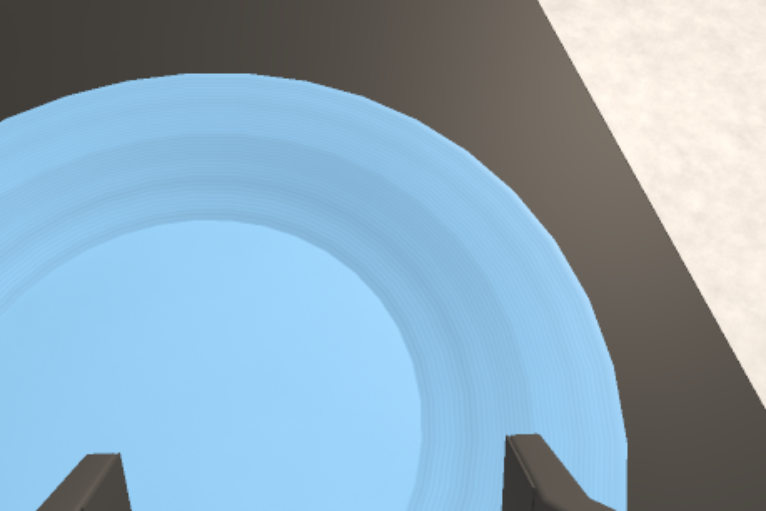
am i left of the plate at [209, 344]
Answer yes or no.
no

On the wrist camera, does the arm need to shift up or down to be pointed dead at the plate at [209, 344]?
Up.

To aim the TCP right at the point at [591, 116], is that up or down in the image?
Move the hand up.

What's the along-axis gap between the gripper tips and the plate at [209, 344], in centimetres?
That'd be 6.7 centimeters.

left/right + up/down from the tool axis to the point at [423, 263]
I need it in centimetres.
3.5 centimeters right and 3.5 centimeters up to line up with the point at [423, 263].

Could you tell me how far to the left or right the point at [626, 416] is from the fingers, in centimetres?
Close to 9.8 centimeters right.

